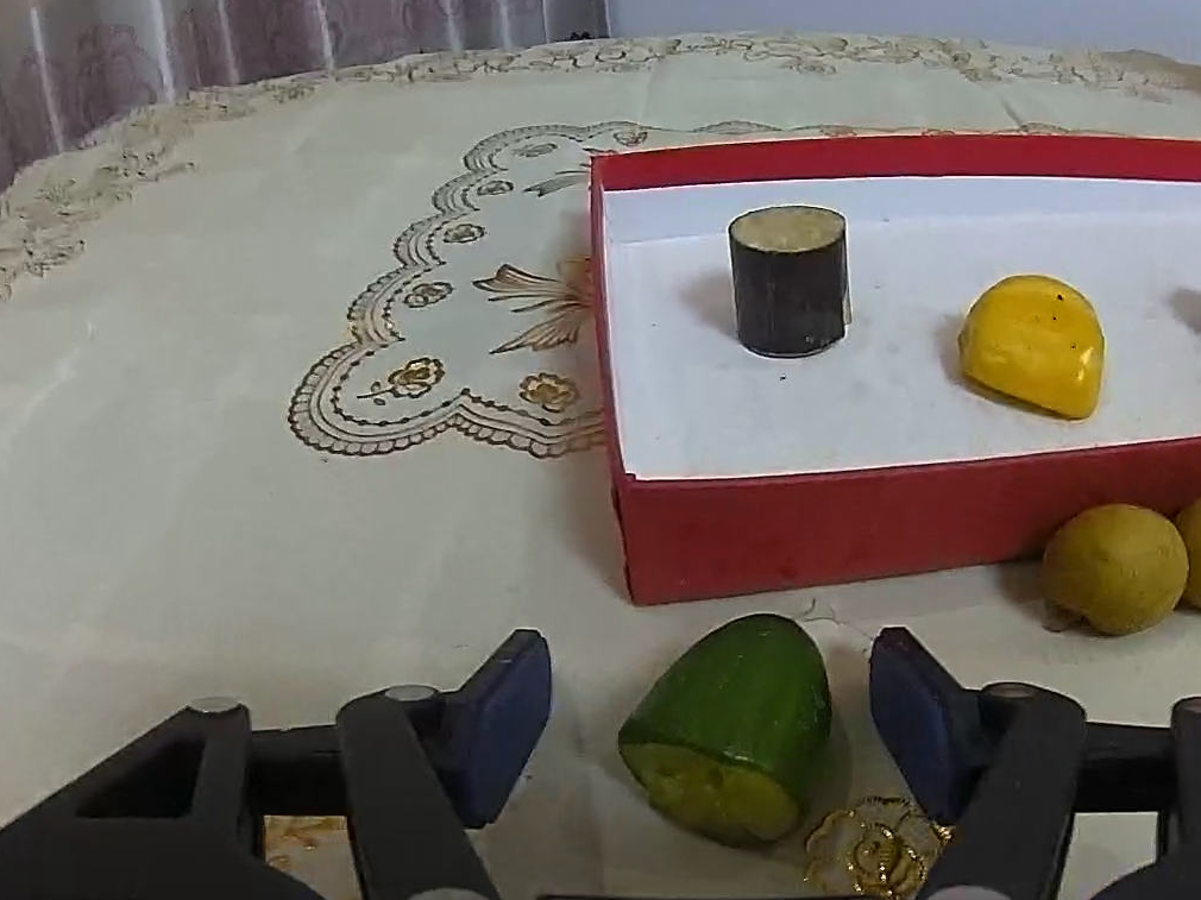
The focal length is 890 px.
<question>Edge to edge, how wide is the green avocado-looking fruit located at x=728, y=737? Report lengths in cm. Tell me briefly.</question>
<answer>About 2.9 cm.</answer>
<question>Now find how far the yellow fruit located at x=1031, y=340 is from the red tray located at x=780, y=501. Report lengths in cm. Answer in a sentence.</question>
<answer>They're about 10.3 cm apart.</answer>
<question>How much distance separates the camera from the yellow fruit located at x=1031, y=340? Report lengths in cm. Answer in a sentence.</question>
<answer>It's about 22.8 cm away.</answer>
